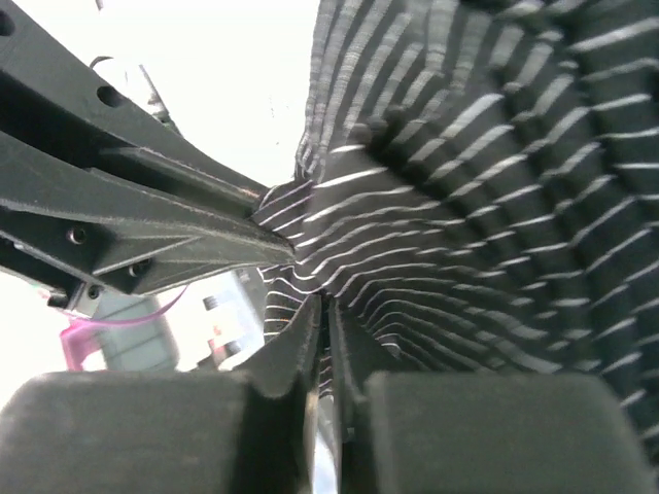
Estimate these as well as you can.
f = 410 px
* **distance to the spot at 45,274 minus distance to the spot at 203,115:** -13.3 cm
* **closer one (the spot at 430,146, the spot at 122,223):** the spot at 430,146
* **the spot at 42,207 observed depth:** 11.6 cm
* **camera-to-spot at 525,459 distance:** 3.0 cm
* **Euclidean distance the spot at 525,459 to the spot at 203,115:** 30.2 cm
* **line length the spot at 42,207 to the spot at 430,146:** 11.0 cm
